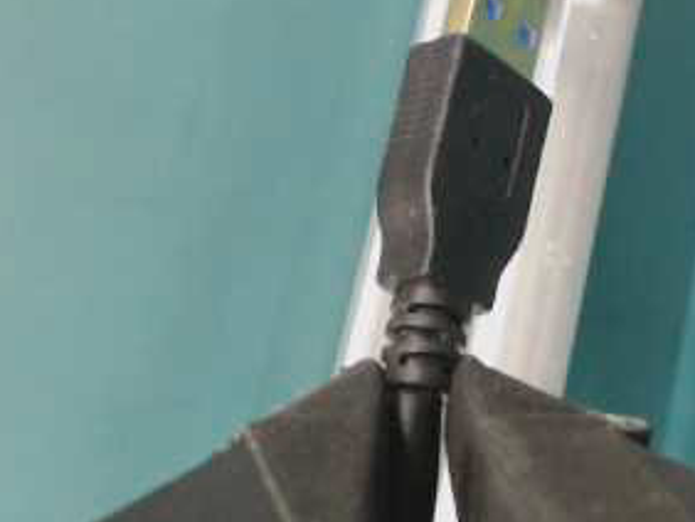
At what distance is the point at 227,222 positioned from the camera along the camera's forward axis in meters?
0.24

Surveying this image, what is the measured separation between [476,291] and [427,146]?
15 mm

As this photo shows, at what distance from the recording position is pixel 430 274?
0.16 m

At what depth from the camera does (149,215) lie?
244mm

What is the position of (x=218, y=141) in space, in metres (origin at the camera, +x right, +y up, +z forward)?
(-0.020, 0.018, 0.249)

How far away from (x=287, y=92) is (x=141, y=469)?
0.06 m

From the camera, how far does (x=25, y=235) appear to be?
241mm

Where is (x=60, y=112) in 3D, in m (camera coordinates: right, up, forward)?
(-0.044, 0.023, 0.248)

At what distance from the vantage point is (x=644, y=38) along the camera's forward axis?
0.858 feet

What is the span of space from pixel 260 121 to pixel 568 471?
15.1cm

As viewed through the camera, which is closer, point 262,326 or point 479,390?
point 479,390

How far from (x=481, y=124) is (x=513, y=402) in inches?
1.61

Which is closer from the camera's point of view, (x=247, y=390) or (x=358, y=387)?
(x=358, y=387)

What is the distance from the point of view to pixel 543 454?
0.367 ft

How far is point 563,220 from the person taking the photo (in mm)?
217

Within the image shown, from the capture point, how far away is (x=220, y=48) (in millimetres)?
254

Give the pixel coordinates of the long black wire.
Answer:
[462, 163]
